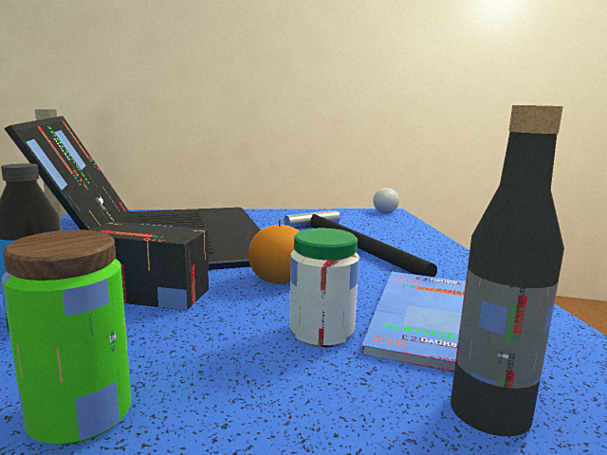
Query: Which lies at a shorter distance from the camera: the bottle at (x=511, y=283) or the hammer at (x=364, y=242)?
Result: bottle
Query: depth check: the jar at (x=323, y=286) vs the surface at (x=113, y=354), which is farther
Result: jar at (x=323, y=286)
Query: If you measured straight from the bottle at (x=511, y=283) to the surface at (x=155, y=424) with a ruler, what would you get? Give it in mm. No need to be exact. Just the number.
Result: 269
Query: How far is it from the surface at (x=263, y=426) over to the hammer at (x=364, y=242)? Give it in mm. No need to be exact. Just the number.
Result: 431
